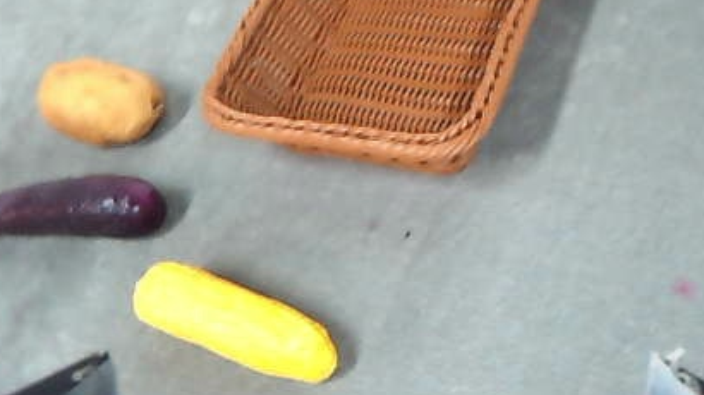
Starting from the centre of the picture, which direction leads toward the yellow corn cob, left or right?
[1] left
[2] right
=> 1
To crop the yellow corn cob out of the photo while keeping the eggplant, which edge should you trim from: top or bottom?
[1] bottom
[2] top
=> 1
